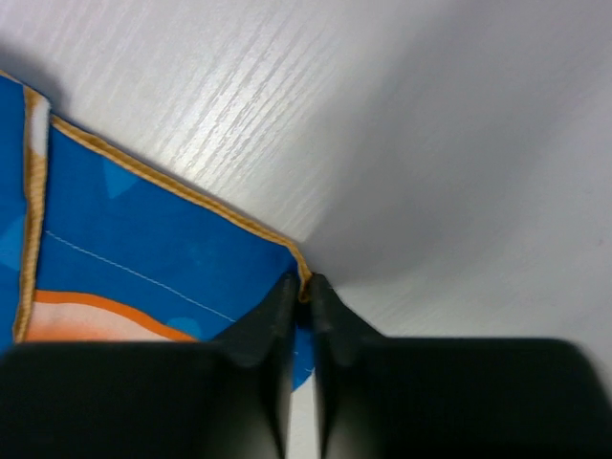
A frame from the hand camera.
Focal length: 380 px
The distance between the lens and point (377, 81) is 11 centimeters.
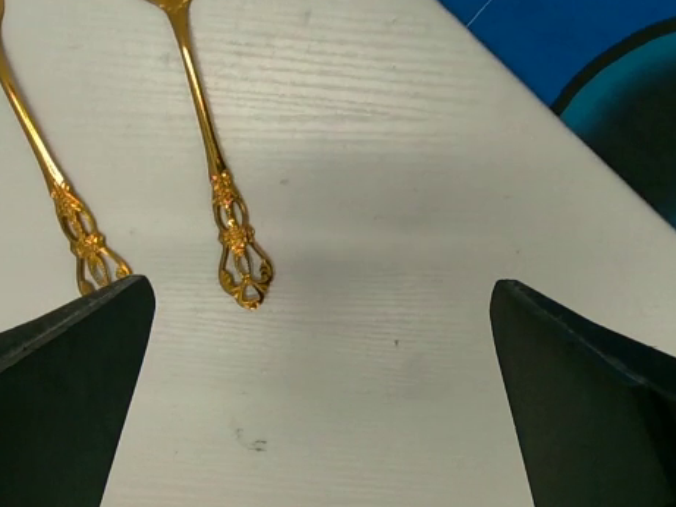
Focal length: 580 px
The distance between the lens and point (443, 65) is 25 centimeters.
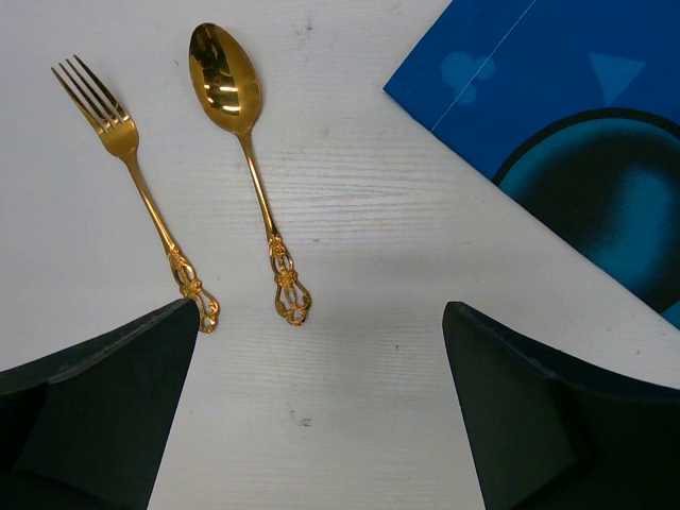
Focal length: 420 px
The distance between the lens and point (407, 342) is 29 centimeters.
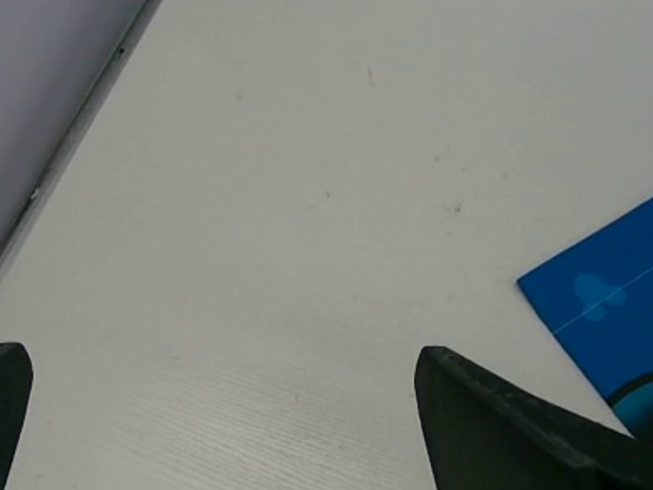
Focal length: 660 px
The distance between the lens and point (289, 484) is 40 centimeters.
